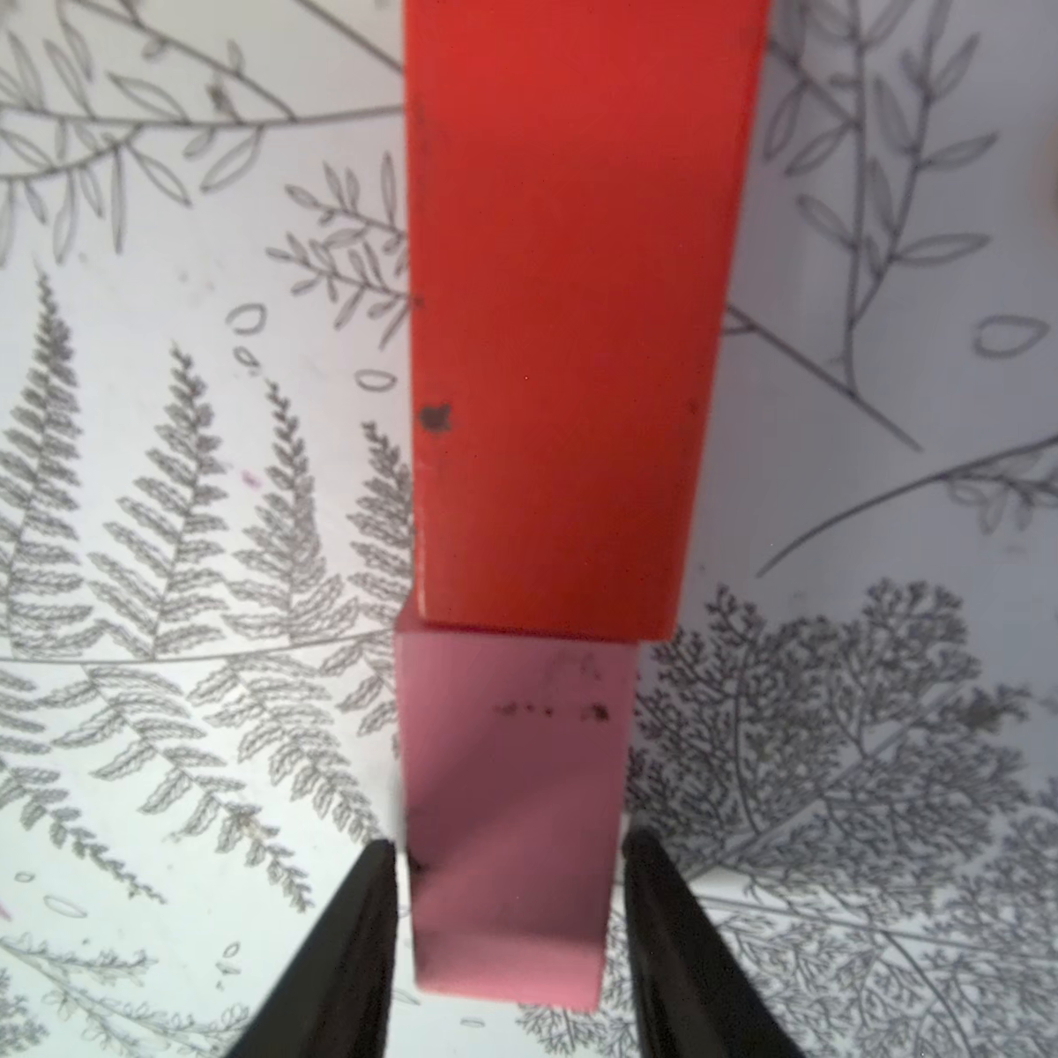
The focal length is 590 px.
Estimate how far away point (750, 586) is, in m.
0.082
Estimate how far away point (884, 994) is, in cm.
10.5
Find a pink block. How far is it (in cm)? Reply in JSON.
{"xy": [514, 733], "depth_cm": 7.4}
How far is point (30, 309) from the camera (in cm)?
7.9
